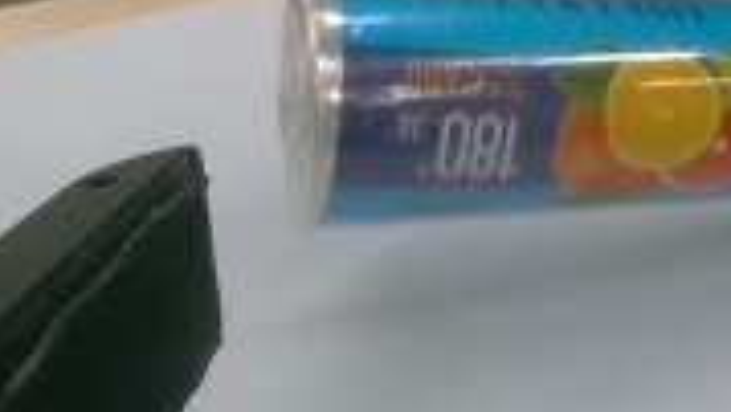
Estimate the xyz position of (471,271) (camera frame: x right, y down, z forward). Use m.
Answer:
(0.033, 0.020, 0.275)

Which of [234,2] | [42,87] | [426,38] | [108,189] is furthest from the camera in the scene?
[234,2]

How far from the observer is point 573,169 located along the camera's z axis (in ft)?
0.712

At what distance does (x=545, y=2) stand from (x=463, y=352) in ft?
0.320

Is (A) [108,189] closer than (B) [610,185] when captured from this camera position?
Yes

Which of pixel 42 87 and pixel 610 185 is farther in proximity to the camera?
pixel 42 87

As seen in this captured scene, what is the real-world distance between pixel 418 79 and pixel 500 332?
8.5 cm

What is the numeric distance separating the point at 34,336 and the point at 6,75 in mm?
349

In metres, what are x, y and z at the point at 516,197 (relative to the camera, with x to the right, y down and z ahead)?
(0.038, -0.002, 0.221)

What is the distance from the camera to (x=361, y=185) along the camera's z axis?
0.210m

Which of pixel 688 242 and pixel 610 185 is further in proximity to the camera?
pixel 688 242

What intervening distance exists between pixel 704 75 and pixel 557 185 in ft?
0.156

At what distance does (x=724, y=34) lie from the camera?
0.220 metres

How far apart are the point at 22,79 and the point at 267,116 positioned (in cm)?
10.5

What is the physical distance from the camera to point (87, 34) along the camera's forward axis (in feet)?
1.401

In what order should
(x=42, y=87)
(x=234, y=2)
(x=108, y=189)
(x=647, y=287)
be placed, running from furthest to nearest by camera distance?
(x=234, y=2) > (x=42, y=87) > (x=647, y=287) > (x=108, y=189)

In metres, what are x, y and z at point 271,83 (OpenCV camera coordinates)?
(-0.038, -0.053, 0.387)

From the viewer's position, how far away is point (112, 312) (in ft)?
0.259

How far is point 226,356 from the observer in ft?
0.812

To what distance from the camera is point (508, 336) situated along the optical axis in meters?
0.250

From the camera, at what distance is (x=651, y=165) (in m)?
0.220

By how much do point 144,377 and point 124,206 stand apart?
1.5 cm

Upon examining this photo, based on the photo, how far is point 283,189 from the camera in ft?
1.034
